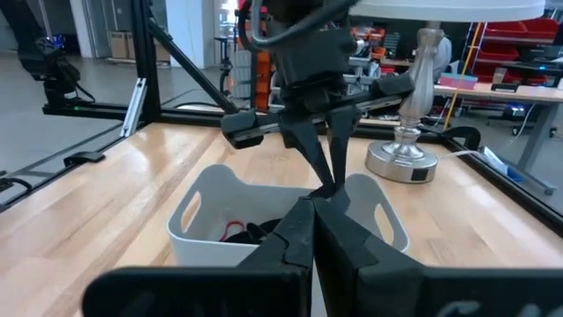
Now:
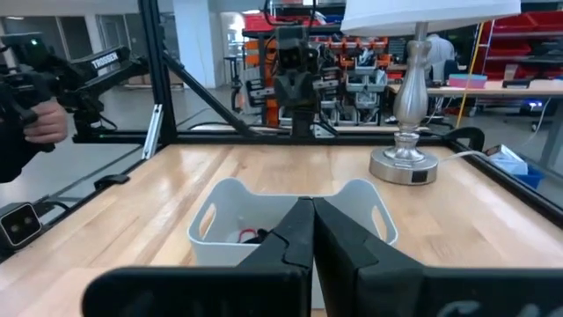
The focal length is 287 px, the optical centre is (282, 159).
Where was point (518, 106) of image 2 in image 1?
[501, 110]
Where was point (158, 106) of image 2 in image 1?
[142, 79]
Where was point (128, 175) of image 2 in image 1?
[104, 153]
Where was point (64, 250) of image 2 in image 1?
[21, 235]
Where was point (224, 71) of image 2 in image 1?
[214, 52]
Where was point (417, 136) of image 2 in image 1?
[418, 132]
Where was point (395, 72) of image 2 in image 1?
[387, 66]
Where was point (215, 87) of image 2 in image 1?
[204, 68]
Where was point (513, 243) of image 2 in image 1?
[515, 250]
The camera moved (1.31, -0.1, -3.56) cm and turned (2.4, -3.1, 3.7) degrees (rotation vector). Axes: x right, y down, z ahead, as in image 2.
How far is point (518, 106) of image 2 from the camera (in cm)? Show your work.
In image 1: (501, 110)
Lens distortion: small
Corrected for the turn = (501, 110) rotated by (-2.4, 3.1, -3.7) degrees = (521, 105)
Parallax in x = 521 - 518 = 3 px, too small to triangulate
Depth by eye ≈ 299.1 cm
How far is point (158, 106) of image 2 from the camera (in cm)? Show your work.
In image 1: (142, 79)
Lens distortion: small
Corrected for the turn = (142, 79) rotated by (-2.4, 3.1, -3.7) degrees = (158, 102)
Parallax in y = 102 - 106 = -4 px, too small to triangulate
Depth by eye ≈ 66.6 cm
